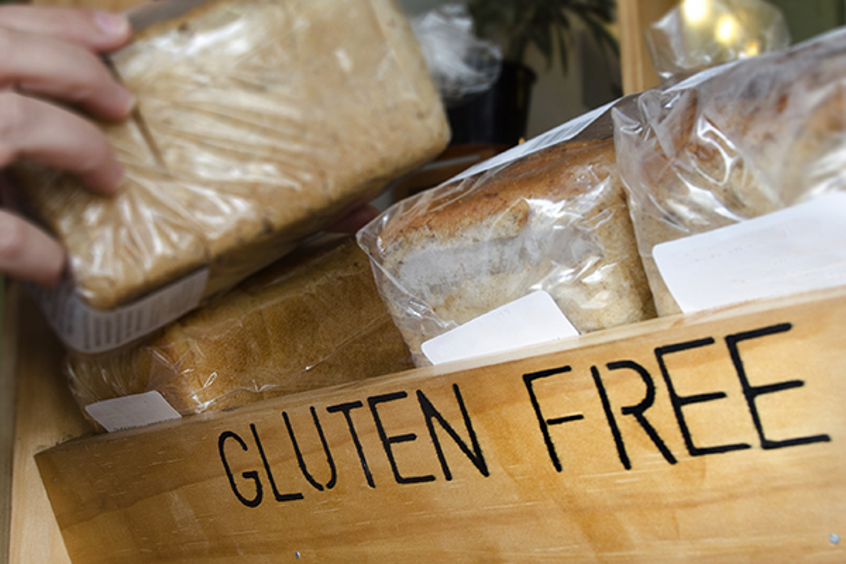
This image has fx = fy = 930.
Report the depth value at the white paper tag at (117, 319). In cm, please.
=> It's roughly 40.9 cm from the lens.
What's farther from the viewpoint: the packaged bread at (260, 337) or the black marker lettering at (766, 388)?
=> The packaged bread.
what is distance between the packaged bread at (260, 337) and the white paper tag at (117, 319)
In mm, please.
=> approx 153 mm
